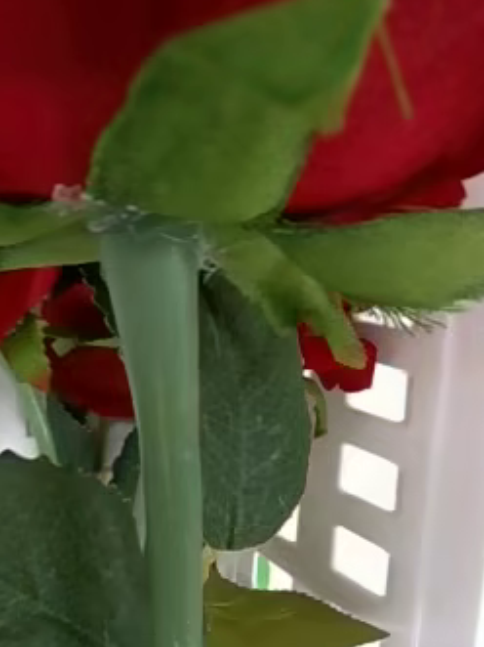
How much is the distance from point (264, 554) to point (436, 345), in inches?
4.3
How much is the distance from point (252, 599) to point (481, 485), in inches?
3.7
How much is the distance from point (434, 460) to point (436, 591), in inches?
1.4
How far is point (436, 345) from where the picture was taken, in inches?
8.1
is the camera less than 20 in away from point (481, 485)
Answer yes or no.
Yes.
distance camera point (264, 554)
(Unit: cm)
27.1
